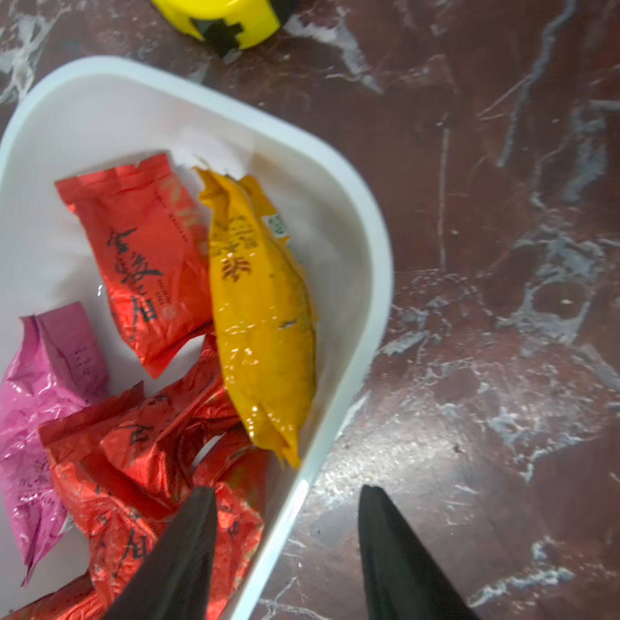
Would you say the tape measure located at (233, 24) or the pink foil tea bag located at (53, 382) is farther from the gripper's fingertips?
The tape measure
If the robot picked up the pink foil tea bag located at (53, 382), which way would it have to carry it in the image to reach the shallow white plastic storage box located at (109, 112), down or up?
Up
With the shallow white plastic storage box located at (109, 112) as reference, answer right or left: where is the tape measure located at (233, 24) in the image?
Right
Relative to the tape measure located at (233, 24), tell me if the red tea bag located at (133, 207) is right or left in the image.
Left
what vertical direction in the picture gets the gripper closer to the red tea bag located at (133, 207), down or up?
Up
